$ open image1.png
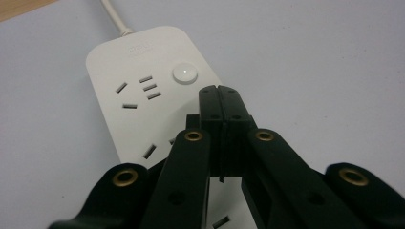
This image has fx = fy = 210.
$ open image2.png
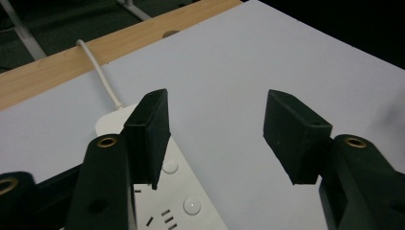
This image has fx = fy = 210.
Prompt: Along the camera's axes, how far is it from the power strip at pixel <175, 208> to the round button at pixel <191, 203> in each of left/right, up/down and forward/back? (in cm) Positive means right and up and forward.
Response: +1.4, +0.3, +0.2

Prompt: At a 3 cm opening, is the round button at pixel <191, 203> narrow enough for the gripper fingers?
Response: yes

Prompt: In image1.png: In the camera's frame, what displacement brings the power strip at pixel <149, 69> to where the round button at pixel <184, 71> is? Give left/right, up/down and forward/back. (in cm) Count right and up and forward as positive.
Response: +2.1, -0.1, -0.1

